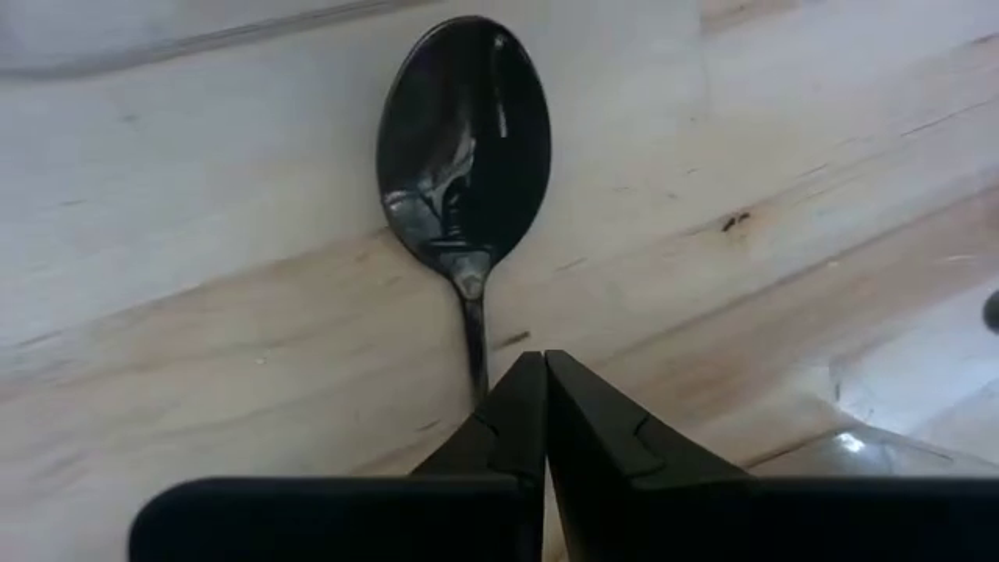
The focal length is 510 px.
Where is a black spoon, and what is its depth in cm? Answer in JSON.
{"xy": [465, 142], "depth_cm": 10.8}
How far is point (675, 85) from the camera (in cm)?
13.6
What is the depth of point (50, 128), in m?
0.094
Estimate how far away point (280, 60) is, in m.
0.105
